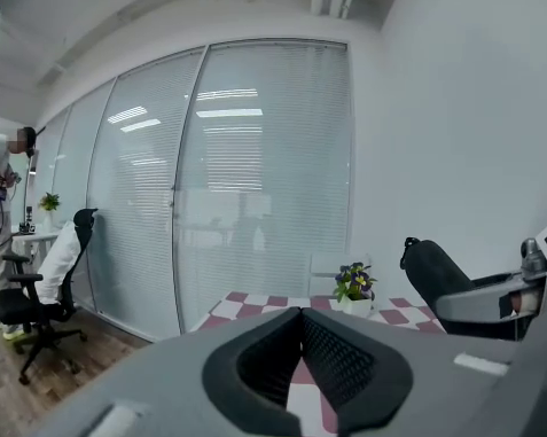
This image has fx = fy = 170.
The range from the camera to pixel 327,146 is 956 millimetres.
Looking at pixel 158,172 and pixel 317,305, the camera sits closer to pixel 317,305.
Relative to the camera, pixel 227,137 sits at a depth of 1042 millimetres.
